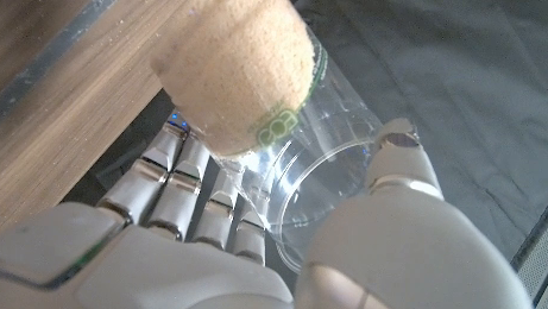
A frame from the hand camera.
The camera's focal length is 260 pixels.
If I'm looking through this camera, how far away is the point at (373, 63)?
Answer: The camera is 23.0 in from the point at (373, 63).
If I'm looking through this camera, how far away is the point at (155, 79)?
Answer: The camera is 14.5 in from the point at (155, 79).
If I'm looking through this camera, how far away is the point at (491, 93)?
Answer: The camera is 27.4 in from the point at (491, 93).
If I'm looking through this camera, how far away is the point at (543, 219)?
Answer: The camera is 29.3 in from the point at (543, 219).
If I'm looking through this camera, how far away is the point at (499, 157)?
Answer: The camera is 27.8 in from the point at (499, 157).
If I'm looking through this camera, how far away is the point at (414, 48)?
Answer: The camera is 24.5 in from the point at (414, 48).
